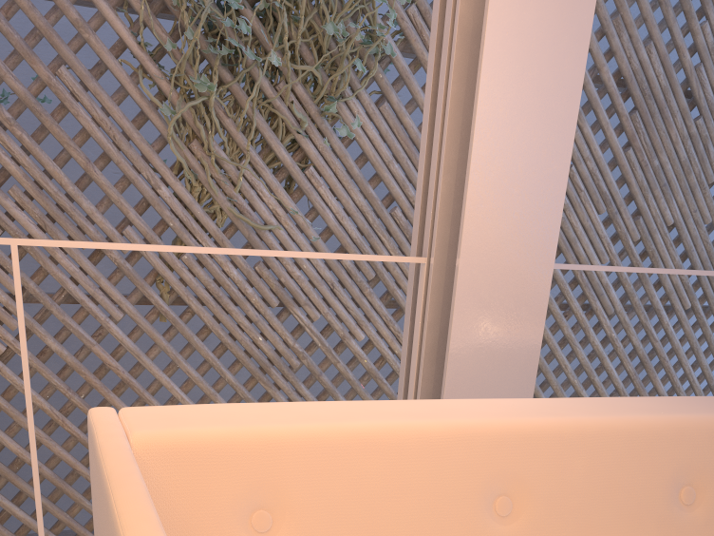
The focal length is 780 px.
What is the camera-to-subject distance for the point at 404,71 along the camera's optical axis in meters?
2.88

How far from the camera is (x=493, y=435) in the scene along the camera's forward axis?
29.6 inches

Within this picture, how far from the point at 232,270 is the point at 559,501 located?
1979 millimetres

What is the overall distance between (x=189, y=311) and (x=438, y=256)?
1.57 m

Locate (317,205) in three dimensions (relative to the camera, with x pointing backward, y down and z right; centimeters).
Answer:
(-276, -18, -13)

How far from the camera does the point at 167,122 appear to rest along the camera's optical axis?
8.23ft

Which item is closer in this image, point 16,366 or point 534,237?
point 534,237

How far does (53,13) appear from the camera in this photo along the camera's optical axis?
2447mm

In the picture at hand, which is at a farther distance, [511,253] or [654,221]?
[654,221]

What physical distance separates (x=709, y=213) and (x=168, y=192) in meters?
2.23

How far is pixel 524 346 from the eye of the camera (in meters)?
1.19

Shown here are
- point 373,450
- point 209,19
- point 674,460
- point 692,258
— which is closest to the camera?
point 373,450

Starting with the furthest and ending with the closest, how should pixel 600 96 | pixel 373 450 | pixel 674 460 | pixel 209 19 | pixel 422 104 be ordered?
1. pixel 600 96
2. pixel 422 104
3. pixel 209 19
4. pixel 674 460
5. pixel 373 450

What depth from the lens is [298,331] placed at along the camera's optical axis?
281 cm

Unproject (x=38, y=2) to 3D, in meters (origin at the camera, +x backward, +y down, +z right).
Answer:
(-3.75, -1.01, -1.31)

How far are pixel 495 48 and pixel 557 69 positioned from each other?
3.7 inches

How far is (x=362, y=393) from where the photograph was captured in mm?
2874

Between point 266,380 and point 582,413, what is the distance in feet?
6.45

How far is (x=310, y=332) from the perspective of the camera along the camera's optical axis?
2.77 m

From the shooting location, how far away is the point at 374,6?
2792mm

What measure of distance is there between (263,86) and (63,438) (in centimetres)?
206

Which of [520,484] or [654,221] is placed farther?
[654,221]

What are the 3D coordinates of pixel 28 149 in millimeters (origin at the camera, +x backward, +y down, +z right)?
(-2364, -304, -897)
